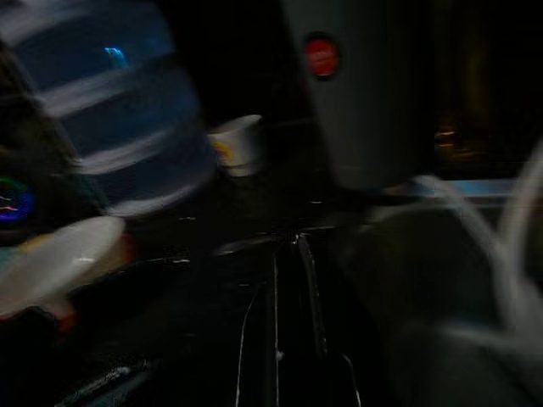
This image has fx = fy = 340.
What distance separates the small cup at <237, 145> from the camera? Report lengths in cm.
53.0
Looking at this photo, is the point at <65, 161> or the point at <463, 55> farther from where the picture was taken?
point at <65, 161>
depth check: the point at <456, 355> vs the grey canister at <365, 93>, which is farther
point at <456, 355>
Taking 30 cm as the threshold, is the point at <75, 108> beyond it from the camera? (Y/N)
Y
how far away is the point at <417, 193> from the camera in this shot
Report lengths in cm.
38.7
